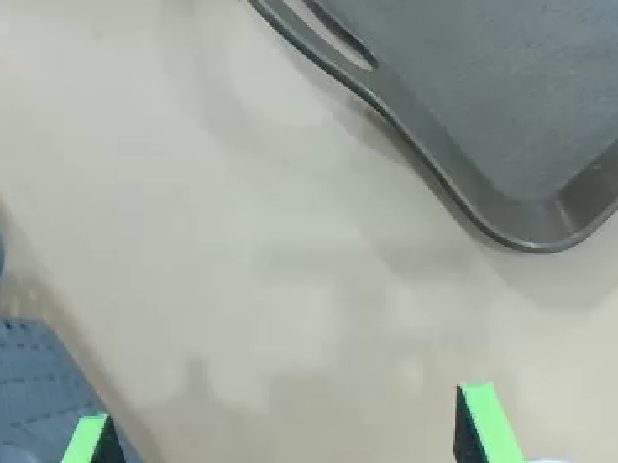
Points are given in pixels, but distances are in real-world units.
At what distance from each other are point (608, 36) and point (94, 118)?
0.780ft

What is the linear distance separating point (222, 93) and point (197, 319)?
3.89 inches

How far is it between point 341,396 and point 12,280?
6.29 inches

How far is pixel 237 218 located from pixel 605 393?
17.2cm

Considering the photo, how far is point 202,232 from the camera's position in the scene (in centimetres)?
25.5

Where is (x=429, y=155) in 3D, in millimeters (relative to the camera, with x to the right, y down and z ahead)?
(44, -28, 220)

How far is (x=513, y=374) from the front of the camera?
0.235 meters

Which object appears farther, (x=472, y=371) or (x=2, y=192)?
(x=2, y=192)

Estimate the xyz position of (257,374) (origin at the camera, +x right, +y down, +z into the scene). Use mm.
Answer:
(-20, 59, 245)

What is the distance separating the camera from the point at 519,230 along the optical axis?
0.713 ft

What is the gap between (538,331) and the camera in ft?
0.773

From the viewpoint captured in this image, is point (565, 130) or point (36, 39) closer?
point (565, 130)

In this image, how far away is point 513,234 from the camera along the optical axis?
21.4cm

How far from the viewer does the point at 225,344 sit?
24.8 cm

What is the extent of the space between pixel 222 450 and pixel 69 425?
66mm

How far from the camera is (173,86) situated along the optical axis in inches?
10.39

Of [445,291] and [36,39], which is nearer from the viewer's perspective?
[445,291]

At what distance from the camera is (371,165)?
25.0 centimetres

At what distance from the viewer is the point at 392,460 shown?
0.772 ft

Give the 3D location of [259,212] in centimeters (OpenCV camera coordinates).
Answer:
(-2.0, -0.8, 25.3)

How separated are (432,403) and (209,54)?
0.583 feet
